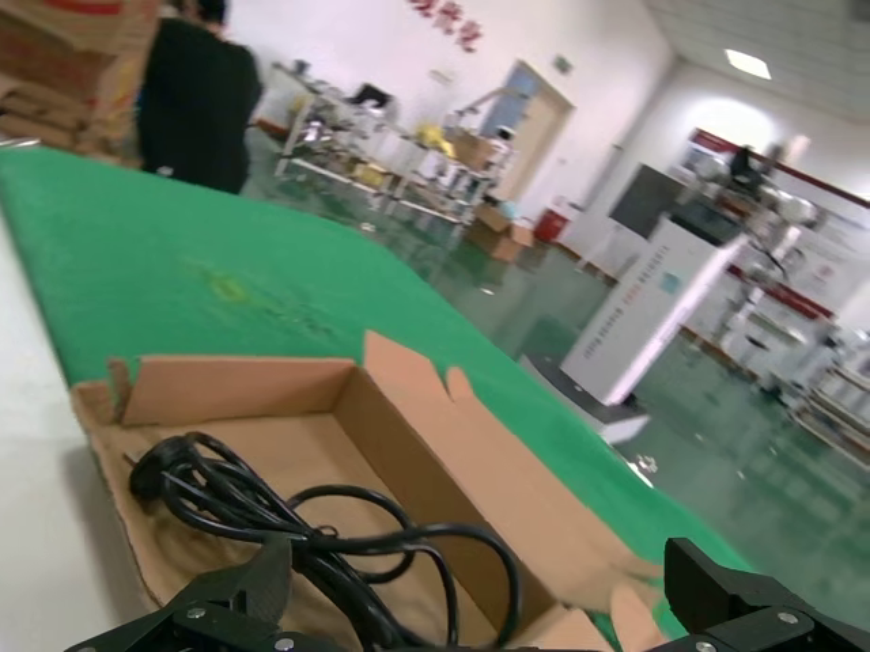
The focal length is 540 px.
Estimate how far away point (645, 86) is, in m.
6.87
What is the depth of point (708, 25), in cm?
587.9
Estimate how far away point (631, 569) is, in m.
0.47
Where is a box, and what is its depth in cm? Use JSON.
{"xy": [494, 231], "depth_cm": 551.8}
